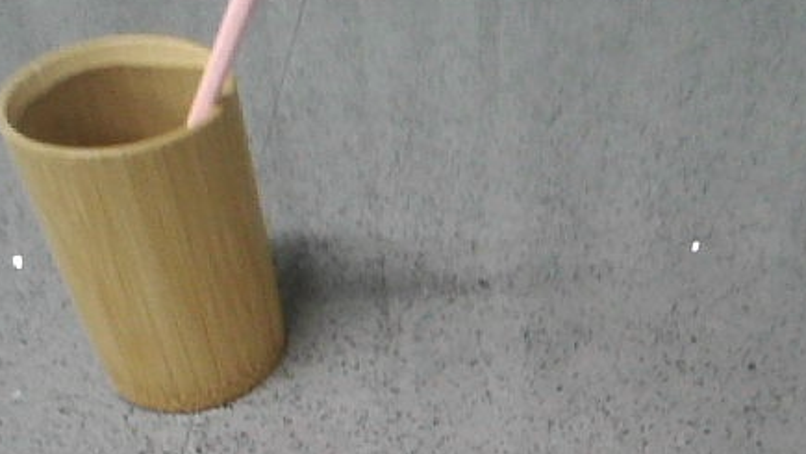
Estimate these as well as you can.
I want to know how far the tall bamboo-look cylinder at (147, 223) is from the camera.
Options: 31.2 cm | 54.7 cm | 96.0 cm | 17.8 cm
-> 31.2 cm
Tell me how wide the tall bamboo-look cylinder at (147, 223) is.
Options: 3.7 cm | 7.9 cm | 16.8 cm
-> 7.9 cm
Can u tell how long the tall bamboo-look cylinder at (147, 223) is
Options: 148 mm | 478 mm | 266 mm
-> 148 mm
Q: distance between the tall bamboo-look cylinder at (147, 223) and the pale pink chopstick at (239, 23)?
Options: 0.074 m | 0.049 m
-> 0.074 m
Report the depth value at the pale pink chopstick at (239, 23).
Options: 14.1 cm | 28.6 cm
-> 28.6 cm
